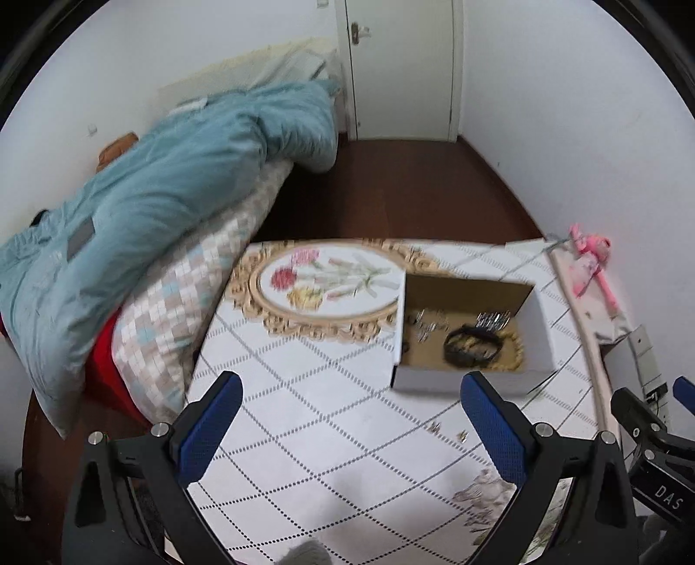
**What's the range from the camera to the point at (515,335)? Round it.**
about 30 centimetres

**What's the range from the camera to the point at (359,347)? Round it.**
about 32 centimetres

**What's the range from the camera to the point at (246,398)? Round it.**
about 29 centimetres

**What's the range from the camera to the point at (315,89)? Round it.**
about 115 centimetres

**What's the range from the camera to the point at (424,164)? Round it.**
about 158 centimetres

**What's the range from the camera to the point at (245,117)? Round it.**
about 50 centimetres

